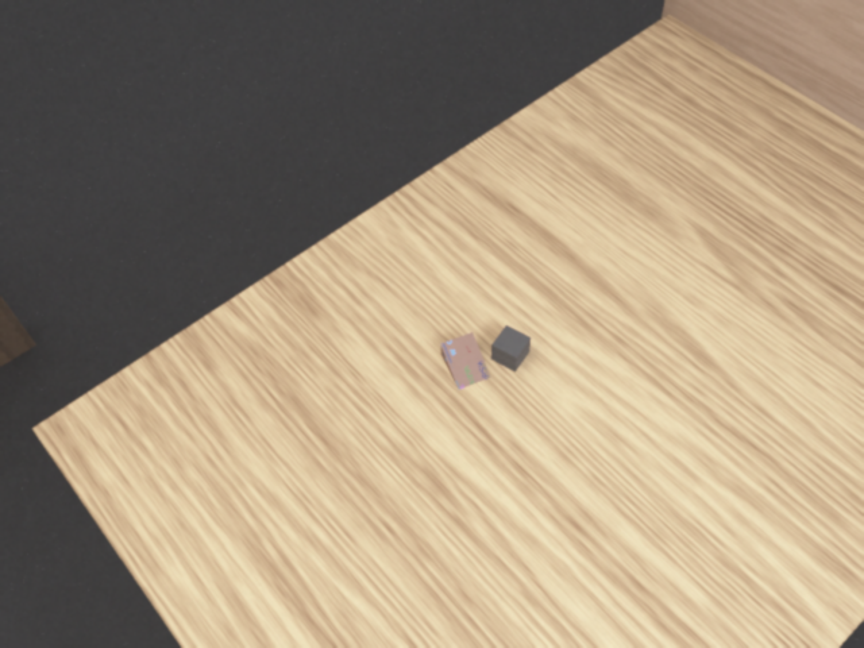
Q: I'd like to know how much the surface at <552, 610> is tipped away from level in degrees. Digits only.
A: 0
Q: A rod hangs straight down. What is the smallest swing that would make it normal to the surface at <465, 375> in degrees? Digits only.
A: 25
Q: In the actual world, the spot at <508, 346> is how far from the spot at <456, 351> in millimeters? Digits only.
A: 60
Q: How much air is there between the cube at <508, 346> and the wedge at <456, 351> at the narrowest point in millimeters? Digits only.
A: 10
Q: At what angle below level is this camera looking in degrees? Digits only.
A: 56
